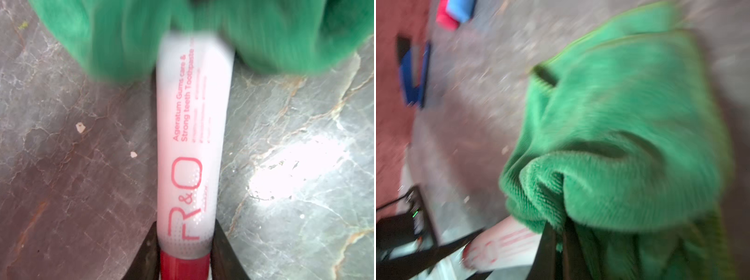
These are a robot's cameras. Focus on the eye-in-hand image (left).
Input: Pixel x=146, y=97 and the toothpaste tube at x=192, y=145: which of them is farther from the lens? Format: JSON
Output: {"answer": "pixel x=146, y=97"}
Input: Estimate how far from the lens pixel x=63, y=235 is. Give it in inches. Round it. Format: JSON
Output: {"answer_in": 5}
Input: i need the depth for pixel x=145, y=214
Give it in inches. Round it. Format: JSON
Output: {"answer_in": 4}
